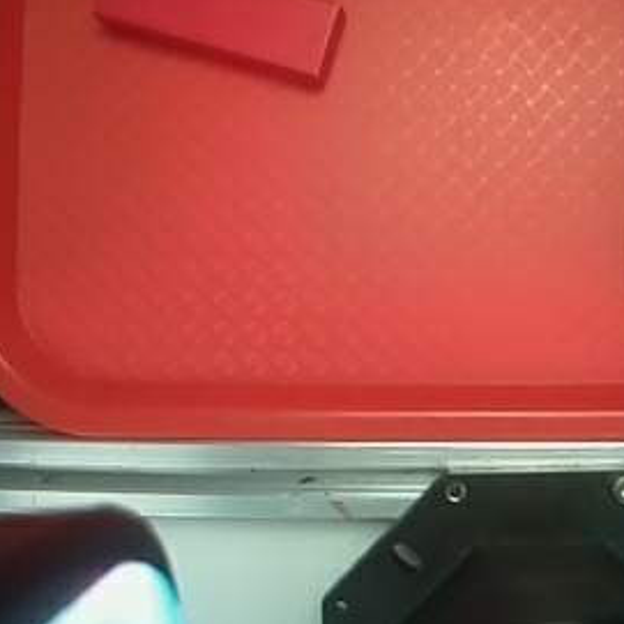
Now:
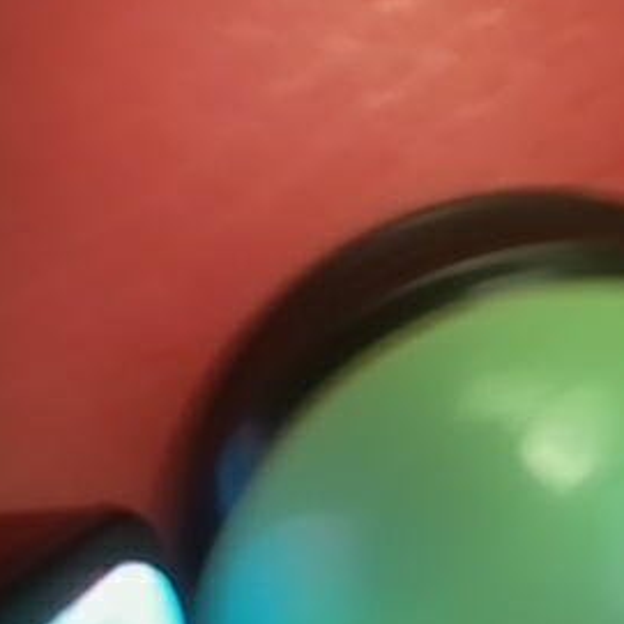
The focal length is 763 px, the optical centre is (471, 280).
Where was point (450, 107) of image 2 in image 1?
out of view
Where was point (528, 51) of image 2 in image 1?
out of view
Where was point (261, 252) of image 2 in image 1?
out of view
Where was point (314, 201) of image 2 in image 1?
out of view
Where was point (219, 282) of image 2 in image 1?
out of view
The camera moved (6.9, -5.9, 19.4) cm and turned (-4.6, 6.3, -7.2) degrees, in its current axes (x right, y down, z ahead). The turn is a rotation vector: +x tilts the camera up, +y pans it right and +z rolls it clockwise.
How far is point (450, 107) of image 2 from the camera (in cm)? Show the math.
Same point in image 1: out of view, so can't triangulate
Depth ~ 9.9 cm
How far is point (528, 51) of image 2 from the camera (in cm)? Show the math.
Same point in image 1: out of view, so can't triangulate
Depth ~ 10.0 cm
